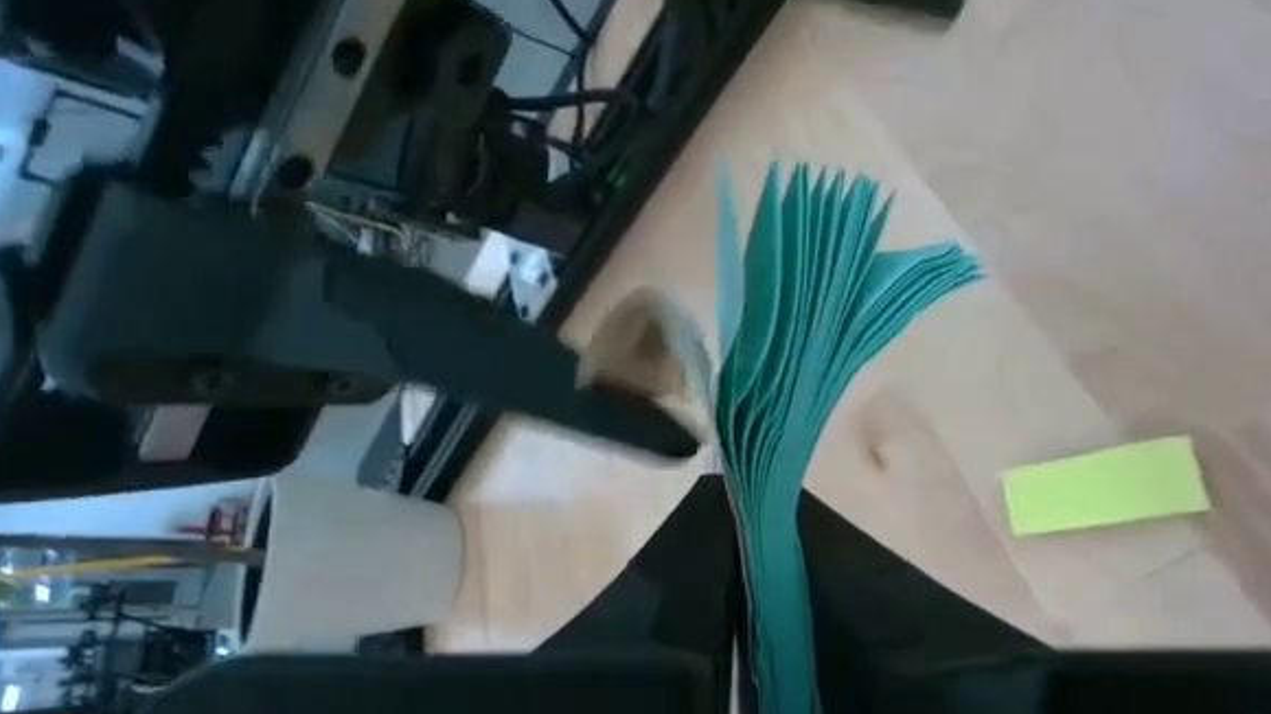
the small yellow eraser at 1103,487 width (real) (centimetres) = 2
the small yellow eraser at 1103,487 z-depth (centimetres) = 19
